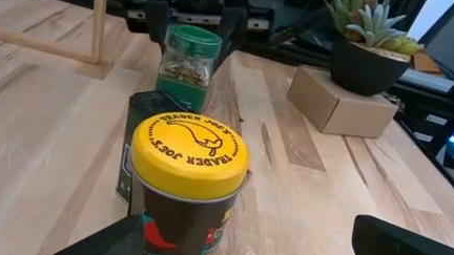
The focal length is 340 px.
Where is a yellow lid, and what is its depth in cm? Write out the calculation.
Position in the image: (188, 149)
Edges: (131, 156), (247, 156)
Span in the image = 247 - 131 = 116 px
Physical span: about 4.7 cm
Distance = focal length * physical span / span in the image = 340 * 4.7 / 116 = 13.8 cm
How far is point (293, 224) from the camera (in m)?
0.284
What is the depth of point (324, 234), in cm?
28.4
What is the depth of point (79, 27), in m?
0.525
